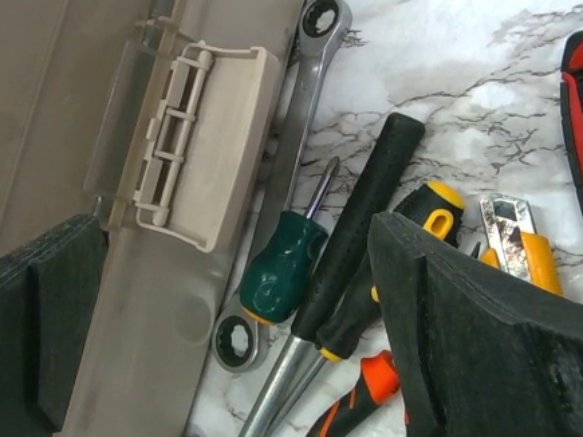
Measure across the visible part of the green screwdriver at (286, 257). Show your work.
Real span ≈ 9.8 cm
Edge pixels: (256, 319), (336, 159)
Span in pixels = sqrt((336 - 256)^2 + (319 - 159)^2) = 179 px
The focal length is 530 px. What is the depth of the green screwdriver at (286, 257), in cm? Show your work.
Distance = focal length * real span / span in pixels = 530 * 9.8 / 179 = 29.0 cm
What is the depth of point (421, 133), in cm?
26.6
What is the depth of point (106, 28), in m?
0.228
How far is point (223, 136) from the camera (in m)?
0.224
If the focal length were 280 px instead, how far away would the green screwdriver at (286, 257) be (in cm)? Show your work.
Distance = focal length * real span / span in pixels = 280 * 9.8 / 179 = 15.3 cm
